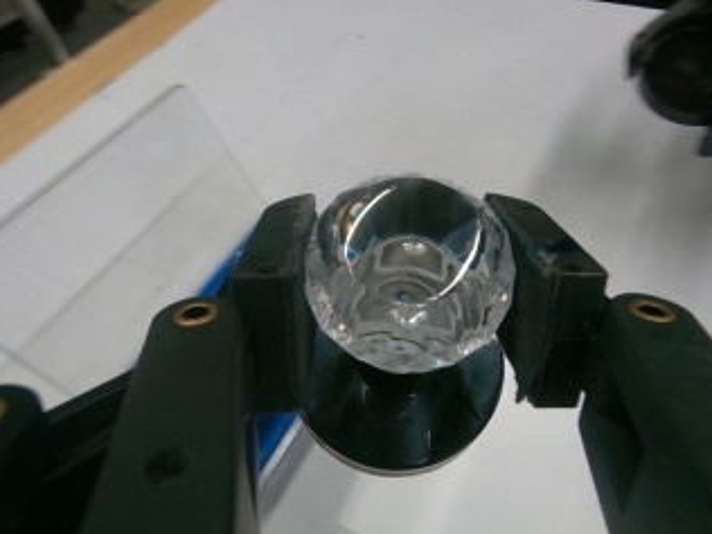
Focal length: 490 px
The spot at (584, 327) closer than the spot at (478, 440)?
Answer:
yes
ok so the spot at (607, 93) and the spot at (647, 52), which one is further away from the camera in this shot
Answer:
the spot at (607, 93)
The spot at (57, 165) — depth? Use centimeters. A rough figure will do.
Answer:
around 35 centimetres
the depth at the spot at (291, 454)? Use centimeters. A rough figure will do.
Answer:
around 22 centimetres
